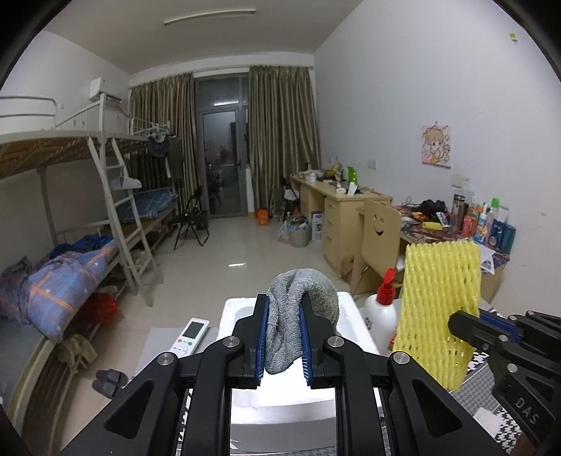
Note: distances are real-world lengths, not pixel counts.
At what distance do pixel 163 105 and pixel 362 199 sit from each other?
11.363 ft

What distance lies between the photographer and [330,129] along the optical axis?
289.2 cm

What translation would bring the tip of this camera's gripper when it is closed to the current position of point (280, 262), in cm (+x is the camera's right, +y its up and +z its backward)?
(-1.6, -15.7, -214.6)

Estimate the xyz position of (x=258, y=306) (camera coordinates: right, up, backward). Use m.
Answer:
(-0.012, -0.031, -0.104)

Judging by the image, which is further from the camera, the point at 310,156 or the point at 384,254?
the point at 310,156

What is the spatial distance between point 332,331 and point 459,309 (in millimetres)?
105

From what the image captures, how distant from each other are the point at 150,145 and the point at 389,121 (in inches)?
105.19

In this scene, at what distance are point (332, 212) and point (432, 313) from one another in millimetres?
1839

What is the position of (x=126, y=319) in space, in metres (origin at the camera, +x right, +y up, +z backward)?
(-1.288, -0.618, -1.370)

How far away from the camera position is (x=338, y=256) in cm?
189.2

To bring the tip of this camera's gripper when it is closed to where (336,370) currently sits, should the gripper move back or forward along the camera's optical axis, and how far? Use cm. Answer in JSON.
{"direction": "back", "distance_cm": 6.6}

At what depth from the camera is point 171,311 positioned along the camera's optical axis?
1529 mm

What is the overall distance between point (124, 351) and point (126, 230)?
1440 millimetres

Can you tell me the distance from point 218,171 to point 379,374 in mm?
3884

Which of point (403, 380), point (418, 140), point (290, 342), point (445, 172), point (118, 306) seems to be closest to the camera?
point (403, 380)

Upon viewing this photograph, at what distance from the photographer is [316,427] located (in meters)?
0.14

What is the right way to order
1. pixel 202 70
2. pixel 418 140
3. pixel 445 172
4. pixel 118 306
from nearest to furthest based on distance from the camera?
pixel 445 172
pixel 418 140
pixel 118 306
pixel 202 70

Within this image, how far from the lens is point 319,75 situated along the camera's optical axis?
2.77 metres

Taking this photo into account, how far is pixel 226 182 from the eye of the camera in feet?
11.89

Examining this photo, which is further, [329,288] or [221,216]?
[221,216]

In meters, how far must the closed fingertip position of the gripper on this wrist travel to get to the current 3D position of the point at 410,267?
0.10

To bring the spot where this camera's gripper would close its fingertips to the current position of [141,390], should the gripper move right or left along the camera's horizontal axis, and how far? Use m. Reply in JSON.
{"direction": "left", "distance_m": 0.045}

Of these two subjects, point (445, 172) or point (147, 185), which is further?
point (147, 185)

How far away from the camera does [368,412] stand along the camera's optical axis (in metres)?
0.04

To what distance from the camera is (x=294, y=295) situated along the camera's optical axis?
0.11 meters

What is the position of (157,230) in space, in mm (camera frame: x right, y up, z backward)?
(-1760, 199, -2687)

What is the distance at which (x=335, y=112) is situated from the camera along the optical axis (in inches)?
102.85
